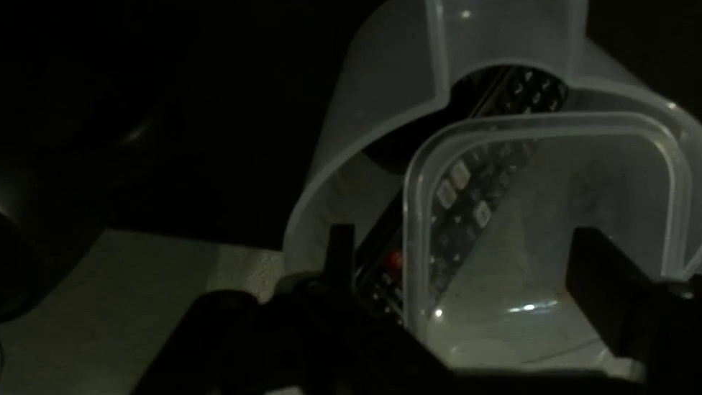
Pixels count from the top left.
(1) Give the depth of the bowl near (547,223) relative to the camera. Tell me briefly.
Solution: Around 0.209 m.
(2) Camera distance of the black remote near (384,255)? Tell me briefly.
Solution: Depth: 0.169 m.
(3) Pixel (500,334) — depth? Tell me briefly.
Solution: 0.199 m from the camera.
